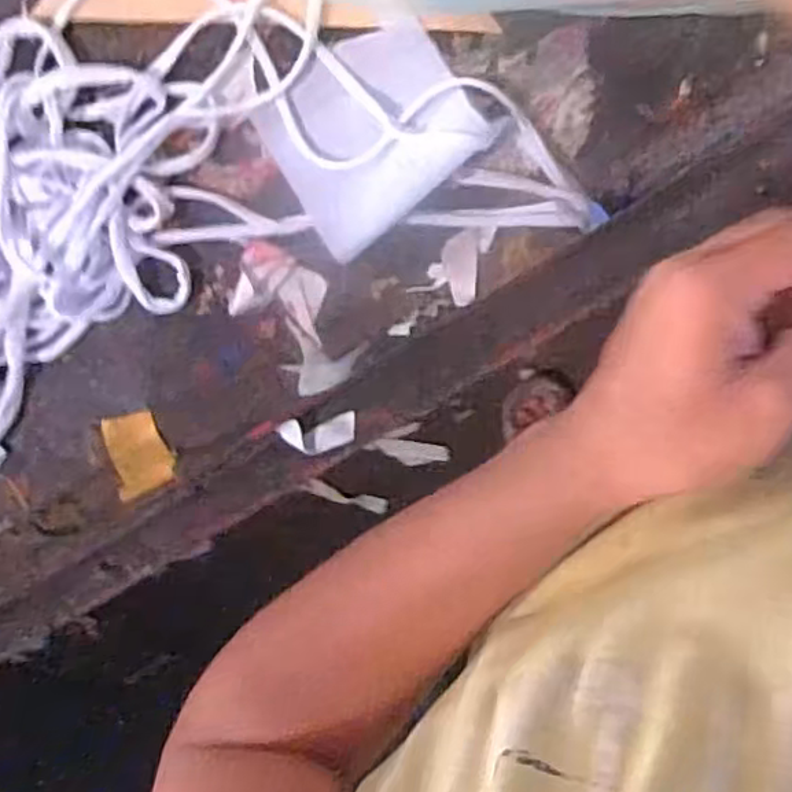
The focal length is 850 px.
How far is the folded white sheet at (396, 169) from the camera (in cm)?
48.0
